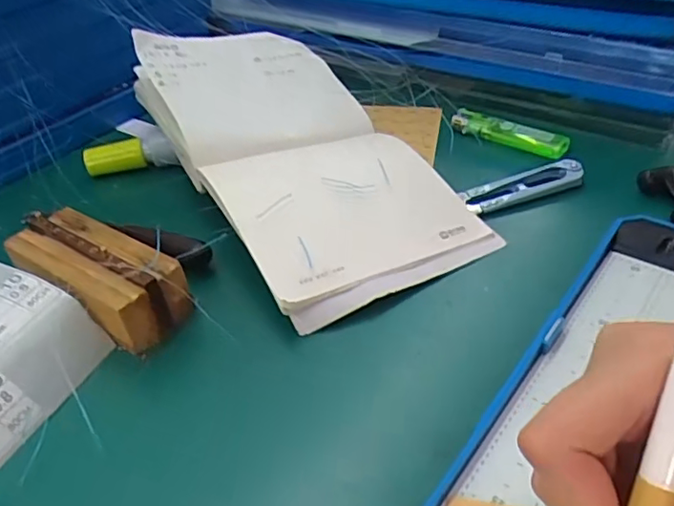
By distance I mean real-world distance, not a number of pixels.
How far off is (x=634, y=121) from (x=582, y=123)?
31 mm

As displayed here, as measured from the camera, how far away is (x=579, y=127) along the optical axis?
401 mm

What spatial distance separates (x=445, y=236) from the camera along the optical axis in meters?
0.32

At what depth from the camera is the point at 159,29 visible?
405 mm

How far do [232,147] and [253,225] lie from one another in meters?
0.08

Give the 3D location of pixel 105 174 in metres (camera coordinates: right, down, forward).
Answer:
(-0.156, -0.053, 0.401)

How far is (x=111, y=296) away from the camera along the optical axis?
26.2cm

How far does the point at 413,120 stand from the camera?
1.417 ft

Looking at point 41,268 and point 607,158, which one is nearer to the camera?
point 41,268

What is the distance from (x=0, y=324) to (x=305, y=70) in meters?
0.26

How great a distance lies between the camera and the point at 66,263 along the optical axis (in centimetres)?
28.2

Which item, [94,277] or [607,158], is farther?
[607,158]

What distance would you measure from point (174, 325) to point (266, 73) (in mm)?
205

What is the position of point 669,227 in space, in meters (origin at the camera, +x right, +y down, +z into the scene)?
(0.170, -0.013, 0.305)

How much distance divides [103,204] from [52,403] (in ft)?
0.57

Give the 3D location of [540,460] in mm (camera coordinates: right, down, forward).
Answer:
(55, 56, 160)

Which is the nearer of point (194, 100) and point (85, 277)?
point (85, 277)

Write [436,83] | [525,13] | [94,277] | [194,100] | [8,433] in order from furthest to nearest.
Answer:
1. [436,83]
2. [525,13]
3. [194,100]
4. [94,277]
5. [8,433]

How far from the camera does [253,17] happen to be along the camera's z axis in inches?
20.22

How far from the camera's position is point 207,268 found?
325 mm

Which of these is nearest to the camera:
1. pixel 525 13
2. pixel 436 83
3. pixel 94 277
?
pixel 94 277

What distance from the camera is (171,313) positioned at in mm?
283

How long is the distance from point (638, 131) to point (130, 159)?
13.09 inches
